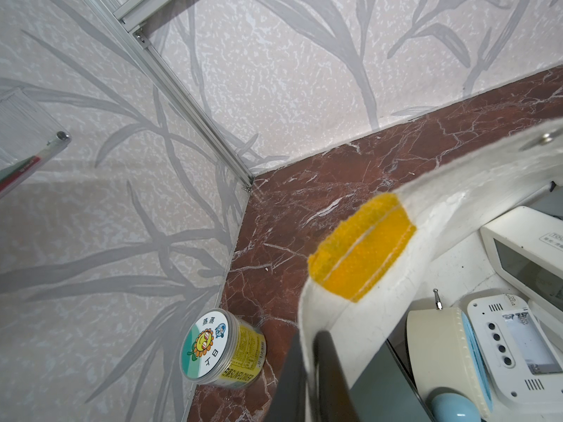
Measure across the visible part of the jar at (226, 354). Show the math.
Real size ≈ 11.2 cm
Edge pixels: (187, 335), (260, 371)
Size in pixels = √((260 − 187)² + (371 − 335)²) = 81 px
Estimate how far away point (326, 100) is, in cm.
55.3
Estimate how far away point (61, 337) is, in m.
0.299
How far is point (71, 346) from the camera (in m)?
0.305
